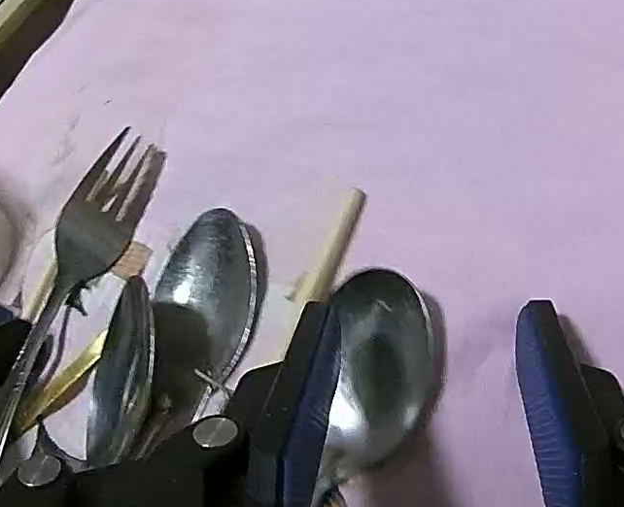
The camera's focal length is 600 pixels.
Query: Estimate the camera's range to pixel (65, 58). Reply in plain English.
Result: The distance from the camera to pixel (65, 58) is 312 mm.
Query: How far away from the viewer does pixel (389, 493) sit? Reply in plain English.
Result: In this image, the depth of pixel (389, 493) is roughly 117 mm.
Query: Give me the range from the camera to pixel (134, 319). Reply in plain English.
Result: The distance from the camera to pixel (134, 319) is 151 mm.
